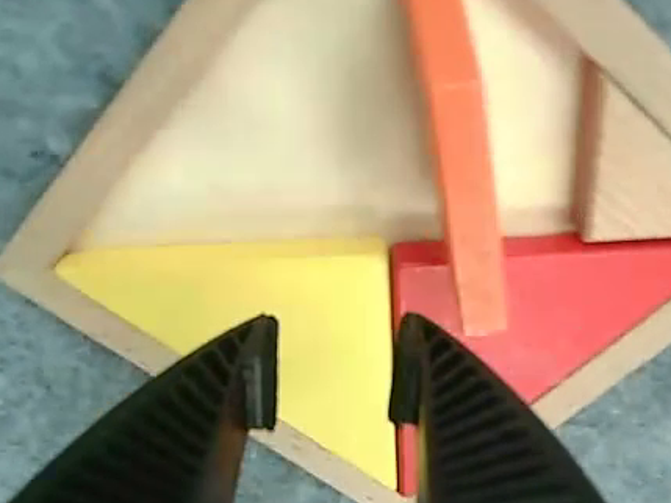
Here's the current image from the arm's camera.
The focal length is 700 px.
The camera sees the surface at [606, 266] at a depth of 14 centimetres.
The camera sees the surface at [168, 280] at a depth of 15 centimetres.
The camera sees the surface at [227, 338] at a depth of 12 centimetres.
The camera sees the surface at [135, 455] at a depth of 9 centimetres.
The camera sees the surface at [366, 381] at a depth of 16 centimetres.
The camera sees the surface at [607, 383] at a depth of 16 centimetres.
